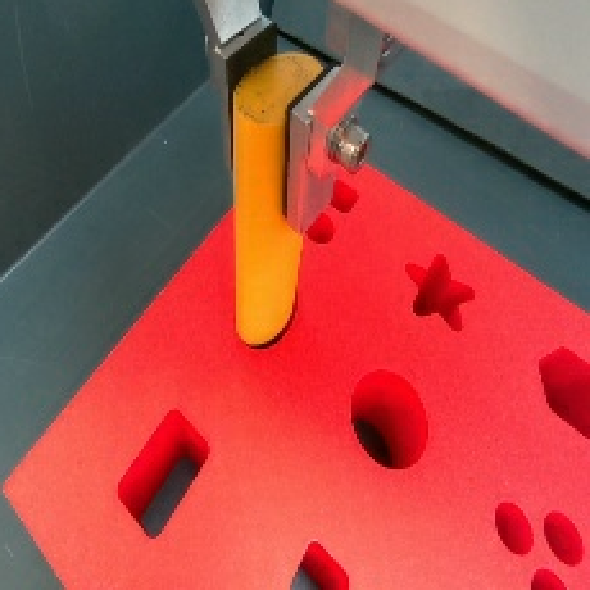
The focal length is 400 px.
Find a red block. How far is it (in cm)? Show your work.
Position in the image: (375, 445)
Opposite edges: (88, 379), (581, 379)
Span in pixels = 581 - 88 = 493 px
True span ≈ 24.7 cm
Depth = focal length * true span / span in pixels = 400 * 24.7 / 493 = 20.0 cm
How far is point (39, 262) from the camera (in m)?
0.27
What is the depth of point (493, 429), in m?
0.18
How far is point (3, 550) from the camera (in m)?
0.19
